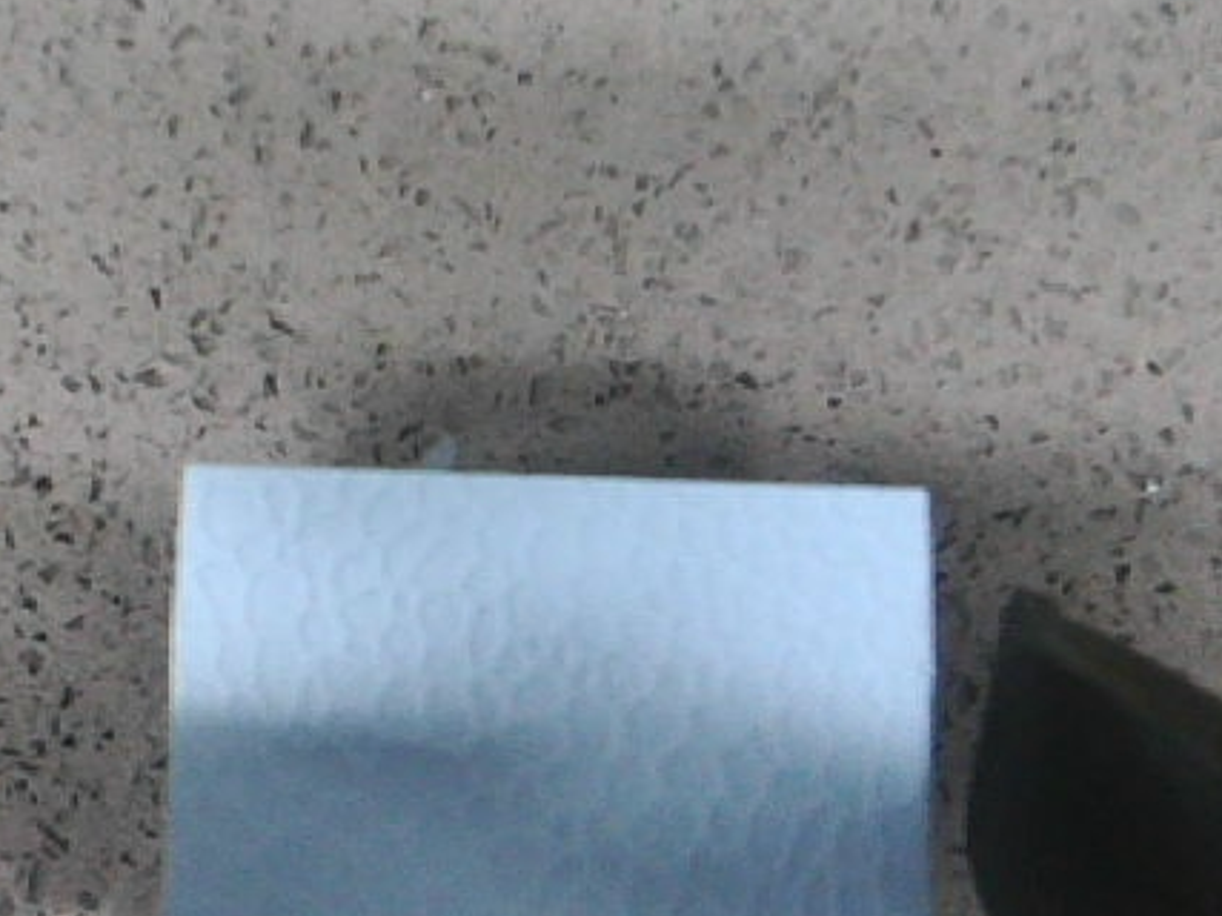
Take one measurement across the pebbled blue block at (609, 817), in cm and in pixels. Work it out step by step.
Actual size ≈ 5.7 cm
Opposite edges: (173, 805), (925, 826)
Size in the image = √((925 − 173)² + (826 − 805)²) = 752 px
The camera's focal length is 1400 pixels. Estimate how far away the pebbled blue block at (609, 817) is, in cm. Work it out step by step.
Depth = focal length × actual size ÷ size in the image = 1400 × 5.7 ÷ 752 = 10.6 cm
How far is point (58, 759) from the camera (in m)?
0.17
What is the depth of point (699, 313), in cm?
17.7
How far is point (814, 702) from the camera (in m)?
0.11
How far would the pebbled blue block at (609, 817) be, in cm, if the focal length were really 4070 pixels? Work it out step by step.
Depth = focal length × actual size ÷ size in the image = 4070 × 5.7 ÷ 752 = 30.8 cm
